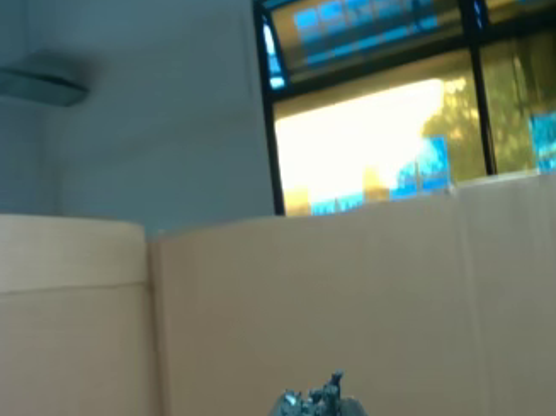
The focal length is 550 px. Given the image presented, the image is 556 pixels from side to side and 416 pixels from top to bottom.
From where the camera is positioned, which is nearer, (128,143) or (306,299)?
(306,299)

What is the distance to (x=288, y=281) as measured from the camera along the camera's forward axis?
105.9cm

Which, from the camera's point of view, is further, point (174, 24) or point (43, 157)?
point (43, 157)

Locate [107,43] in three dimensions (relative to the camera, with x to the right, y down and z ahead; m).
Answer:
(-1.077, -1.056, 3.670)

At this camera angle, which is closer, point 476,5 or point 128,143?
point 476,5

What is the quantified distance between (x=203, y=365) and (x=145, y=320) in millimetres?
206

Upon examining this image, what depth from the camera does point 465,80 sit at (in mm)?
2824

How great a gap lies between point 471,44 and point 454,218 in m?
2.226

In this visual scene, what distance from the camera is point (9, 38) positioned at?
3.832 metres

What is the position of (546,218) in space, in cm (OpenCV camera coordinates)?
(40.8, 1.5, 80.0)

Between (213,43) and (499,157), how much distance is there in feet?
6.065

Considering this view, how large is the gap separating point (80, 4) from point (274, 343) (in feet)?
10.449

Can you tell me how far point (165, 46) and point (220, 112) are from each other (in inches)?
24.58

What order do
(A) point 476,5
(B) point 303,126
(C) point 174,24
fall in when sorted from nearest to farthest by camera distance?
1. (A) point 476,5
2. (B) point 303,126
3. (C) point 174,24

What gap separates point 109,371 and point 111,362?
0.058 ft

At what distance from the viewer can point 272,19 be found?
3.466 metres

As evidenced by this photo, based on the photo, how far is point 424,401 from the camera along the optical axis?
883 millimetres

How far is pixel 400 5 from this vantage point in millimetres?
3020

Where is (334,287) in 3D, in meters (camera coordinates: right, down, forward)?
(0.104, 0.146, 0.998)

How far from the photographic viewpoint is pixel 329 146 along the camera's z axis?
128.60 inches

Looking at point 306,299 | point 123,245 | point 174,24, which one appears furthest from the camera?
point 174,24

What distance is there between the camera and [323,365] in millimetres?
999

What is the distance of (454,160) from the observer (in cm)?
285.2
